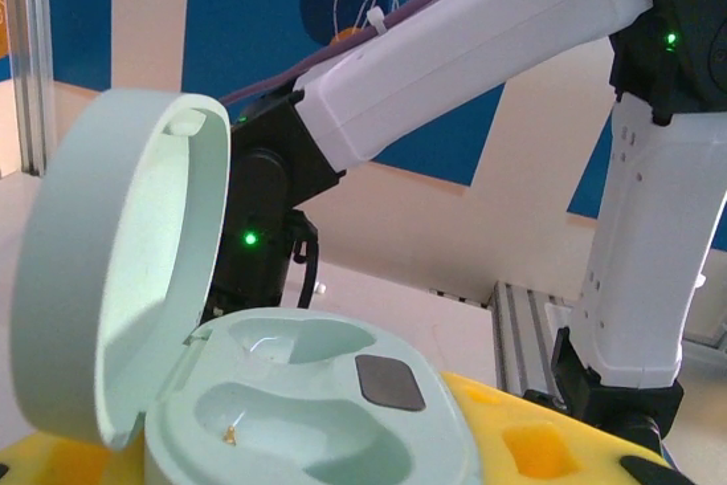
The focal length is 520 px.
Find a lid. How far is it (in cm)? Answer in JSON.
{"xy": [89, 215], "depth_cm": 6.2}
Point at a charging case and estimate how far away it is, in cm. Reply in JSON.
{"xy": [281, 418], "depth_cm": 7.8}
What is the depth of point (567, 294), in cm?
71.2
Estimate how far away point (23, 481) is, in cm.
6.7
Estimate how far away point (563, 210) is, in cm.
66.5
